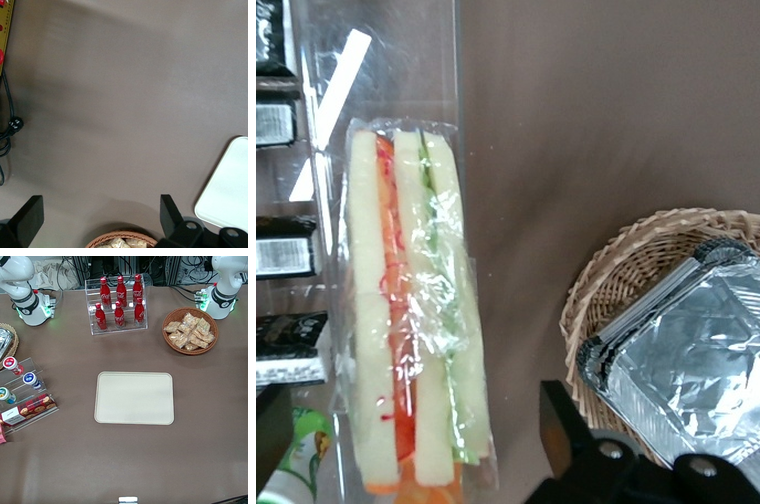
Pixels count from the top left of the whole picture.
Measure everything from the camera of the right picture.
Input: What's the straight-line gap from fingertip to the sandwich @ [411, 315] in inches?
Output: about 1.0in
